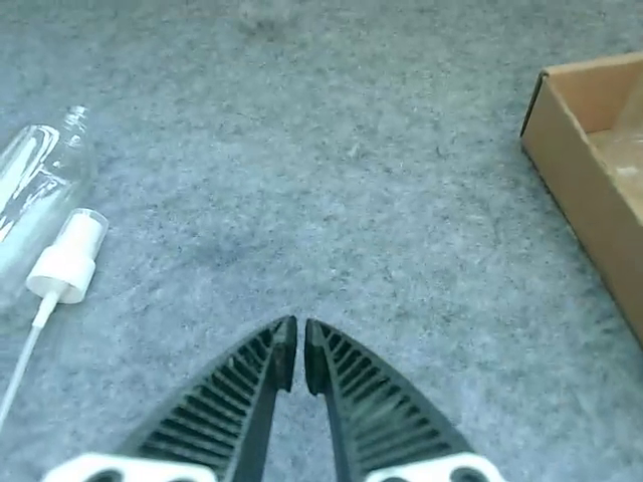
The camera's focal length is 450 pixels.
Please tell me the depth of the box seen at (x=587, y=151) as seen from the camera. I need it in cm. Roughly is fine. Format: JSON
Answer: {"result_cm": 18}
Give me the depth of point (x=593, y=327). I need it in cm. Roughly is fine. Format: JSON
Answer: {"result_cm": 18}
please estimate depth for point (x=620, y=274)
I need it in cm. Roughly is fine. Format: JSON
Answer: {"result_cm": 18}
